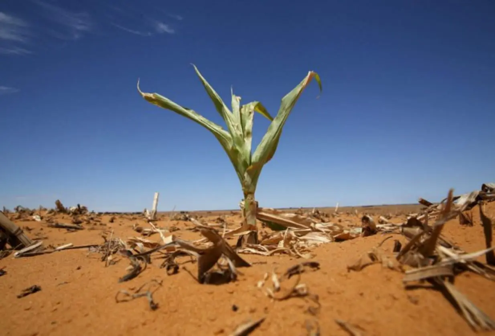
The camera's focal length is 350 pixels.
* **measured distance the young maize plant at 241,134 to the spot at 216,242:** 29.1 centimeters
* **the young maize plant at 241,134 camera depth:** 63.7 centimeters
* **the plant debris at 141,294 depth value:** 37.4 centimeters
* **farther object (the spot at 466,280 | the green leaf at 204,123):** The green leaf at 204,123
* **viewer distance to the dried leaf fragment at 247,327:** 29.8 centimeters
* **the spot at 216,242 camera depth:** 38.3 centimeters
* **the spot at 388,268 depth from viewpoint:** 34.4 centimeters
